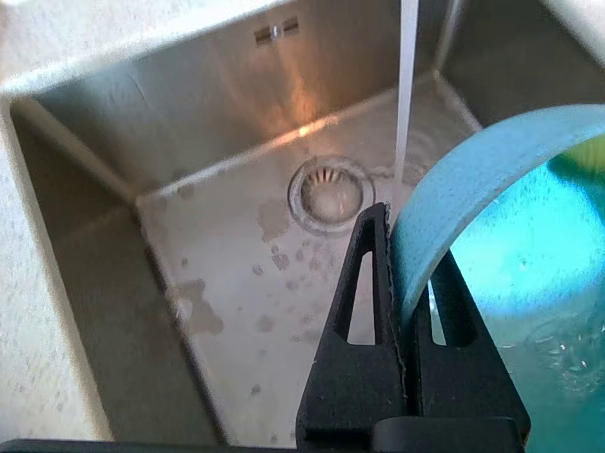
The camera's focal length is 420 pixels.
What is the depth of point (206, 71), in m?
0.42
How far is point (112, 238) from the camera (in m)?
0.42
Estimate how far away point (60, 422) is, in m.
0.26
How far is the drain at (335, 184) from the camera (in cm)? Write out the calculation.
Physical size ≈ 11.7 cm
Opposite edges: (300, 225), (355, 163)
Size in the image = √((355 − 300)² + (225 − 163)²) = 83 px
Depth = focal length × physical size ÷ size in the image = 420 × 11.7 ÷ 83 = 59.2 cm
